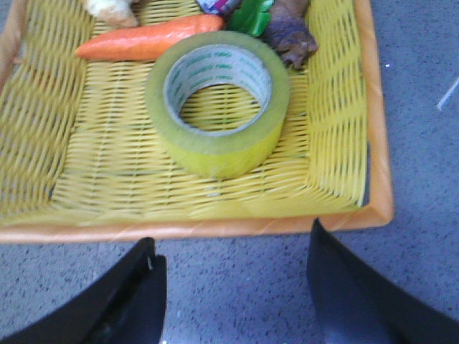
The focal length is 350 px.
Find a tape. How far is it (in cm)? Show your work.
Position in the image: (188, 68)
Edge pixels: (192, 36), (251, 168)
Apparent size = √((251 - 192)² + (168 - 36)²) = 145 px
Physical size ≈ 11.8 cm
Distance from the camera = focal length · physical size / apparent size = 350 · 11.8 / 145 = 28.5 cm
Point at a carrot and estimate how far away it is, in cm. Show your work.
Position in the image: (140, 43)
Edge pixels: (77, 55), (222, 27)
Apparent size = √((222 - 77)² + (55 - 27)²) = 148 px
Physical size ≈ 13.9 cm
Distance from the camera = focal length · physical size / apparent size = 350 · 13.9 / 148 = 32.9 cm
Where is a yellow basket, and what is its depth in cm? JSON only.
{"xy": [88, 175], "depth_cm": 29.6}
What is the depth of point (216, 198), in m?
0.286
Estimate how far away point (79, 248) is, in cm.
28.5
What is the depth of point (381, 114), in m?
0.242
